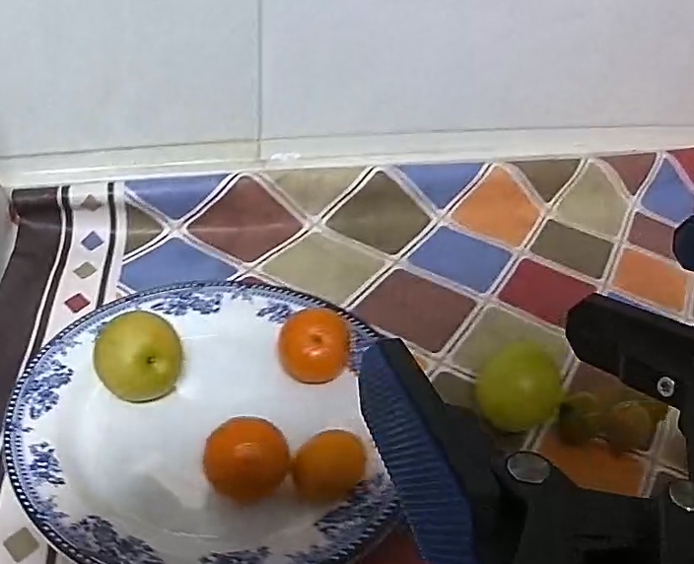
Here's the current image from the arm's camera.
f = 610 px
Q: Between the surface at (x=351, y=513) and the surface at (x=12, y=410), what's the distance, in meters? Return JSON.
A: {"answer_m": 0.180}
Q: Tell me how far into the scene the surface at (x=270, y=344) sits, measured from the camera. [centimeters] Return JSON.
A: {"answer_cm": 36.2}
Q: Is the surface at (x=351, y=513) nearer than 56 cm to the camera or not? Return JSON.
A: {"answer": true}
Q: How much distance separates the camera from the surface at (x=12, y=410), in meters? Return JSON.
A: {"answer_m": 0.279}
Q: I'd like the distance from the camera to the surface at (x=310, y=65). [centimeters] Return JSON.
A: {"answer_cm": 44.1}
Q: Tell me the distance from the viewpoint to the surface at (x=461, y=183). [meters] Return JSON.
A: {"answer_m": 0.502}
